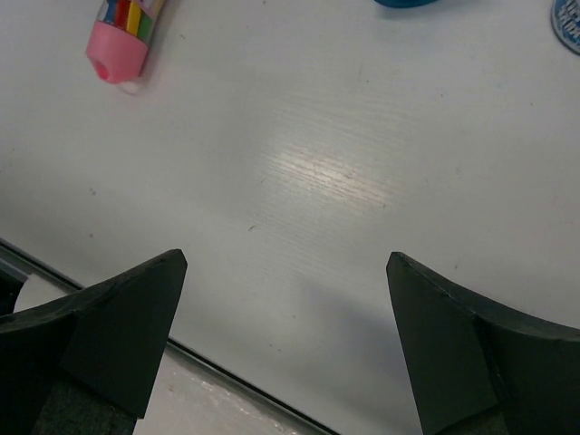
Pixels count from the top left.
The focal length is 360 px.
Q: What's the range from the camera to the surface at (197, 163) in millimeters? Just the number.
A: 290
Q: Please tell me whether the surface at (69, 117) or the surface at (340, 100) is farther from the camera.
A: surface at (69, 117)
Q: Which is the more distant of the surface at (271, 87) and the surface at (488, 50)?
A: surface at (271, 87)
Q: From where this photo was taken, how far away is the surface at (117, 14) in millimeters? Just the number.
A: 281
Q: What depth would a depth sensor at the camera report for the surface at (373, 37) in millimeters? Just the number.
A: 251
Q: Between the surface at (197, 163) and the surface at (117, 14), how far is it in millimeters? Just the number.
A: 133
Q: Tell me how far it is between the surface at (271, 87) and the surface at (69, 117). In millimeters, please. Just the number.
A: 211
